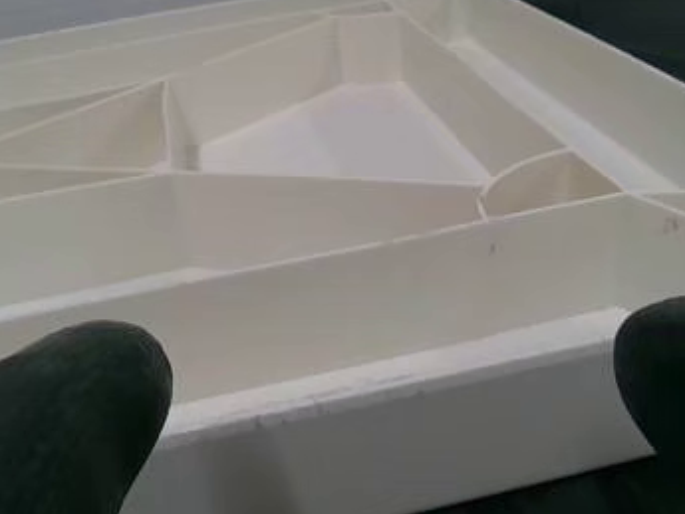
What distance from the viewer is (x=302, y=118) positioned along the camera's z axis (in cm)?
34.1

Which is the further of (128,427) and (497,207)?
(497,207)

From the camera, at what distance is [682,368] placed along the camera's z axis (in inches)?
3.54

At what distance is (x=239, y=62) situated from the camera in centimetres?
33.2

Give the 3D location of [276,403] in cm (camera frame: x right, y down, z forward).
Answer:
(-1.1, 2.6, 14.0)

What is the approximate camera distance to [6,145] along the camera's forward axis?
286 millimetres

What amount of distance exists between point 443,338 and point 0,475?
121mm

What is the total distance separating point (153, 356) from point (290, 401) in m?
0.047

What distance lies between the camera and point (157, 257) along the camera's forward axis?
223 mm

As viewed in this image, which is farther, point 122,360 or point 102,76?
point 102,76

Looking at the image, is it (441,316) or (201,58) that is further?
(201,58)

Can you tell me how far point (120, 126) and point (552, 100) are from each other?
0.168 metres

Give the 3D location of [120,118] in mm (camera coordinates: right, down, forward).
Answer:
(-86, -54, 311)

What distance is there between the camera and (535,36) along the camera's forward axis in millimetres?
328

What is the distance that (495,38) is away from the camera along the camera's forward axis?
1.193 ft

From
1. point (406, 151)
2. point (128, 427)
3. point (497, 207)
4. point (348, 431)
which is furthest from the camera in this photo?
point (406, 151)

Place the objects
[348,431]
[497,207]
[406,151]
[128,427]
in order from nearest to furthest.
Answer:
[128,427] < [348,431] < [497,207] < [406,151]

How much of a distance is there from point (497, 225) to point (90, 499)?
0.399ft

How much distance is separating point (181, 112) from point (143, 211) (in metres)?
0.113

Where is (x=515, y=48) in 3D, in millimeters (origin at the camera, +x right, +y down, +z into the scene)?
(74, -89, 345)

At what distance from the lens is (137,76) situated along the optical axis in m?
0.333

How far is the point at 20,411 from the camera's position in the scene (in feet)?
0.233

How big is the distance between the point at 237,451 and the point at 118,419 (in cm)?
6.3
